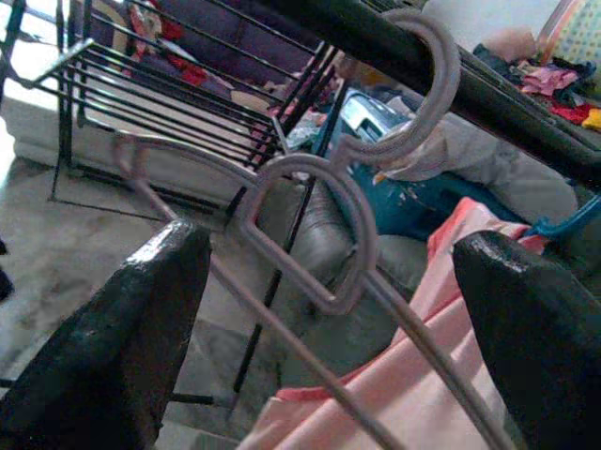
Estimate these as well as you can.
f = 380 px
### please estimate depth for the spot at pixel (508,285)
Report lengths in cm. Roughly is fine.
approximately 8 centimetres

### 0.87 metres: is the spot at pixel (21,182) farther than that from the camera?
yes

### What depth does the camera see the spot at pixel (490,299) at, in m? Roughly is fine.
approximately 0.08 metres

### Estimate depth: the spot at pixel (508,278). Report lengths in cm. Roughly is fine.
approximately 8 centimetres

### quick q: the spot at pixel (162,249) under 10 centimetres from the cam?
yes

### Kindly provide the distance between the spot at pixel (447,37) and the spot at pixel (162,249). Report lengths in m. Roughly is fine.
approximately 0.12 metres

